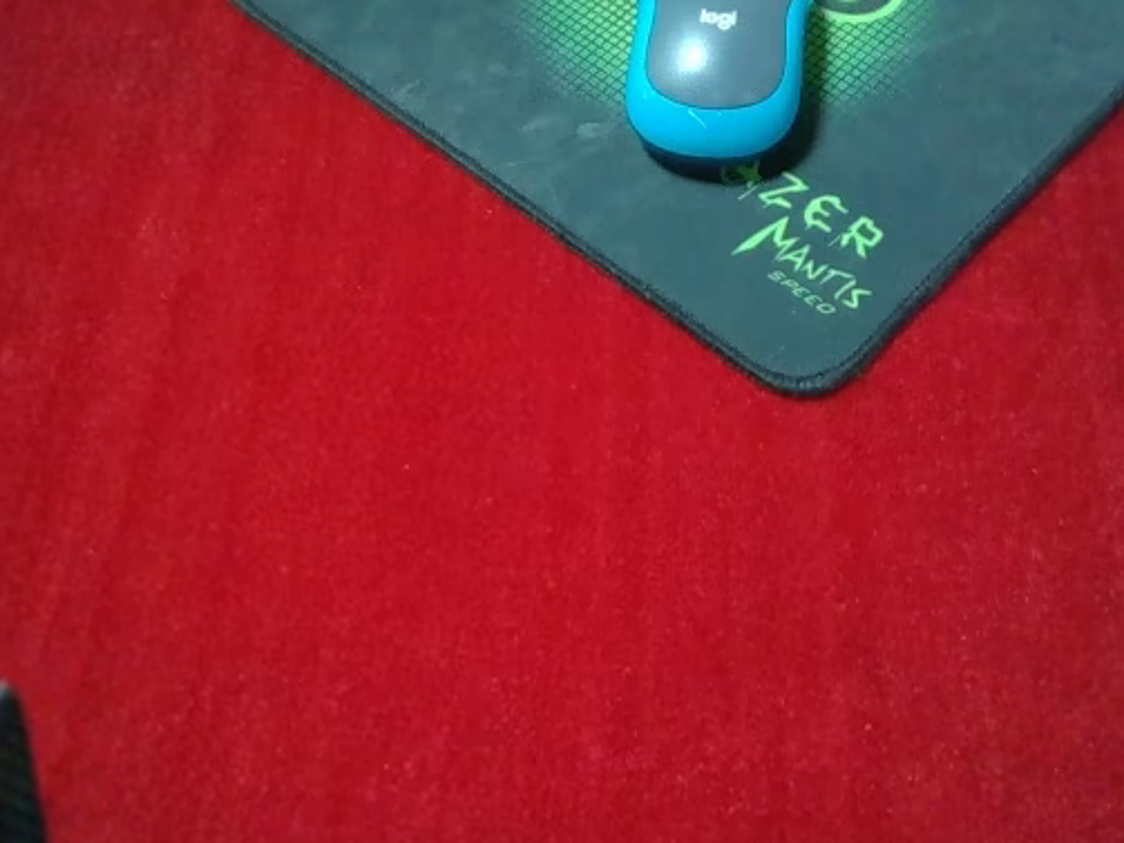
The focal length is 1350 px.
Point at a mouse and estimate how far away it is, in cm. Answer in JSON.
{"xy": [716, 41], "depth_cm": 41.8}
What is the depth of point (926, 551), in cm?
37.2
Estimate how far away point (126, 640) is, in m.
0.367
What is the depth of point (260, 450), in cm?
39.5
